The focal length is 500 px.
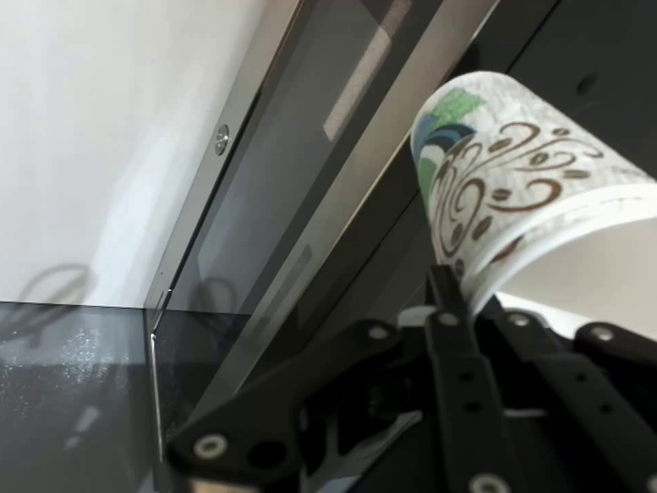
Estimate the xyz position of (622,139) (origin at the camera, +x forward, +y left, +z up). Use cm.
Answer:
(32.5, -19.7, 7.2)

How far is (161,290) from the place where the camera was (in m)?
0.670

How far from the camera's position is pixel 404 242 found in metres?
0.327

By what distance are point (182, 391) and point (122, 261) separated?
0.717 ft

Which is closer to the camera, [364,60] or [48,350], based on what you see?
[364,60]

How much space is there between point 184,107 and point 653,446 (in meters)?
0.544

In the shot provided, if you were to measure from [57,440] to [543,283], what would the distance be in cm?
59.0

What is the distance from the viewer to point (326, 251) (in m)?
0.321

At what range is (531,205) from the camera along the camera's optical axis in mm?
134

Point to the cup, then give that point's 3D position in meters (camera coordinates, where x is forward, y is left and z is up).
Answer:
(516, 164), at (0.149, -0.057, 0.025)

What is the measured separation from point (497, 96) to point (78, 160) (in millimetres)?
498

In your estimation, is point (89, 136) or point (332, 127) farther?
point (89, 136)

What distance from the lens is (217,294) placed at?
1.620ft

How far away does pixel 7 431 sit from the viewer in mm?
570

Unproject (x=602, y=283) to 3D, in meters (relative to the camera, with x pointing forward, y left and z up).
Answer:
(0.182, -0.103, -0.014)

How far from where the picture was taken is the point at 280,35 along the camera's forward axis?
43.8 centimetres

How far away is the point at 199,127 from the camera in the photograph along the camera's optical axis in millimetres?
568

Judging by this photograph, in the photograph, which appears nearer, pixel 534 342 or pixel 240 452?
pixel 240 452
